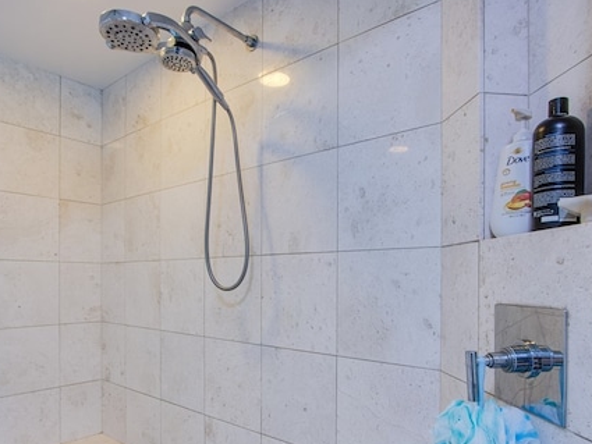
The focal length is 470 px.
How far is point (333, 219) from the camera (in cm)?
112.3
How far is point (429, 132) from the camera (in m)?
0.96
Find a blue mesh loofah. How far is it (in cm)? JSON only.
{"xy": [486, 439], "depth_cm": 64.4}
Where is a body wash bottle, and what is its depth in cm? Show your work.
Location: (514, 184)
Edge pixels: (507, 234), (523, 112)
Size in pixels = √((523 - 507)² + (234 - 112)²) = 123 px
Actual size ≈ 20.1 cm
Depth = focal length × actual size / size in pixels = 470 × 20.1 / 123 = 76.8 cm
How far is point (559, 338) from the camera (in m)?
0.66
